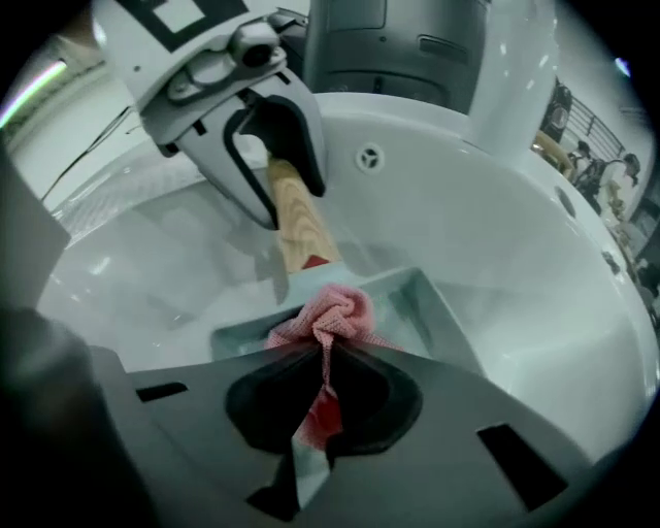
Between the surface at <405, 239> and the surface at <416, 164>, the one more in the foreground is the surface at <416, 164>.
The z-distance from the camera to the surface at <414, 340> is 0.12 metres.
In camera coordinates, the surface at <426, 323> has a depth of 0.12 metres.
